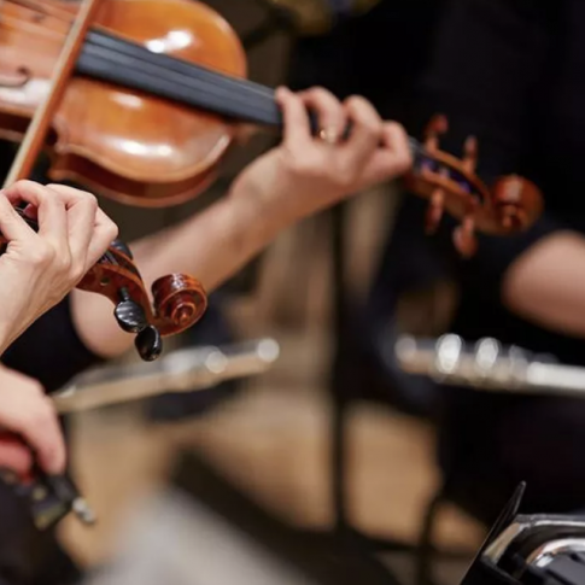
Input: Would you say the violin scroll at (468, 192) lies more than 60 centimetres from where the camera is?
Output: Yes.
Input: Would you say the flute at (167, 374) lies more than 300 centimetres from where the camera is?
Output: No.
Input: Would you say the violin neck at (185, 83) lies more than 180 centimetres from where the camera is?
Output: No.
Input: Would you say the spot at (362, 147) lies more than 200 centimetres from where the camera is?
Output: No.
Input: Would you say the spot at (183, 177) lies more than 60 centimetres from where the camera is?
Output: Yes.
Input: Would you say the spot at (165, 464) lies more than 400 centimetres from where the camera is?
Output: No.
